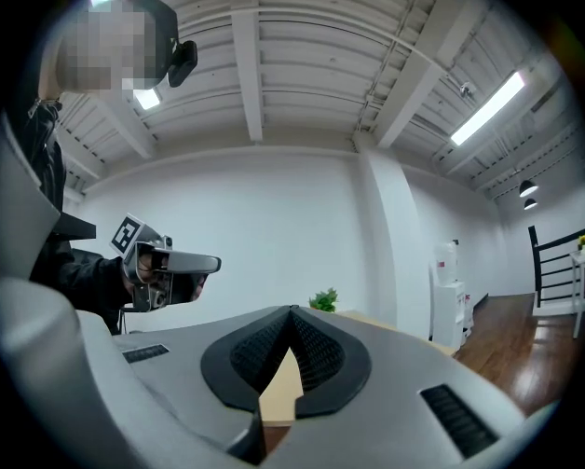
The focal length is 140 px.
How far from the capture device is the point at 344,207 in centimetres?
178.2

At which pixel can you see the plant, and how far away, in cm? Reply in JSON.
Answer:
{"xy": [321, 301], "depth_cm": 92.7}

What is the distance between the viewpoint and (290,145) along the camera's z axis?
6.151ft

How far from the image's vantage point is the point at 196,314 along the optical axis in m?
1.30

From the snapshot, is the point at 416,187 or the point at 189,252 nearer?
the point at 189,252

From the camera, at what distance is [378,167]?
1.69 m

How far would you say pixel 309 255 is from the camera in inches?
62.14

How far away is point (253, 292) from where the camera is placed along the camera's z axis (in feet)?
4.70

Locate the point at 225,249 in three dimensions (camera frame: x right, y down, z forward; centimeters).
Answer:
(-77.3, 17.2, 153.3)

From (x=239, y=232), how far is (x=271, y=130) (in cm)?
172.5

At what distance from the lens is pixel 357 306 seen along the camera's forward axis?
1.43 m

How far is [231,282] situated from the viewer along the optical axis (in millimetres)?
1442

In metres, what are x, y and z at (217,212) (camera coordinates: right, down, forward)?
(-0.952, -0.287, 1.650)

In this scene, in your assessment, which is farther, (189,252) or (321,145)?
(321,145)

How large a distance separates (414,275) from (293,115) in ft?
8.93

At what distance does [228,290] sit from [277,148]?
2.01 metres

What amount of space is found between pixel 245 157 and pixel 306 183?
40.32 inches
